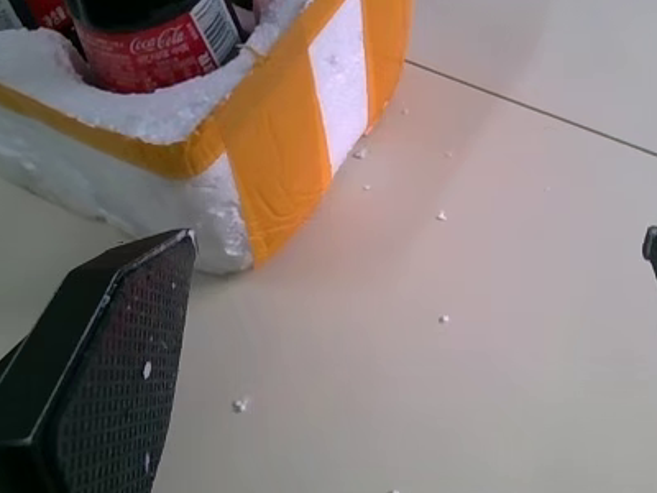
the crate located at 55,137 distance from viewpoint = 21.5 cm
depth reading for the spot at 130,441 = 7.4 cm
the spot at 349,362 distance to camera = 24.5 cm
nearest pick (the spot at 191,102, the spot at 542,107) = The spot at 191,102
the spot at 559,59 or the spot at 459,224 farther away = The spot at 559,59
camera range to the spot at 459,179 = 28.6 cm
Euclidean the spot at 130,441–the crate located at 55,137 = 16.7 cm
line length the spot at 191,102 to the spot at 542,107 = 18.3 cm
